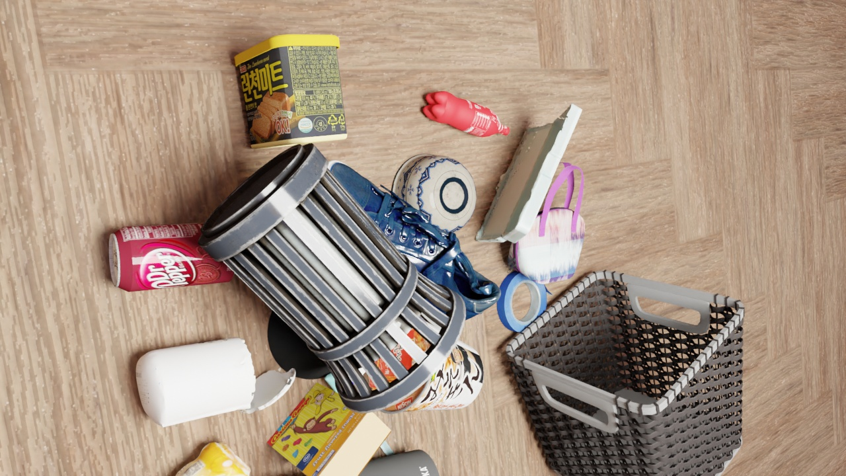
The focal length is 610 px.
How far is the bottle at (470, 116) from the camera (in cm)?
83.5
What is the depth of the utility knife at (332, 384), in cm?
76.3
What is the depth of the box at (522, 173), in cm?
84.0
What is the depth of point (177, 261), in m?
0.577
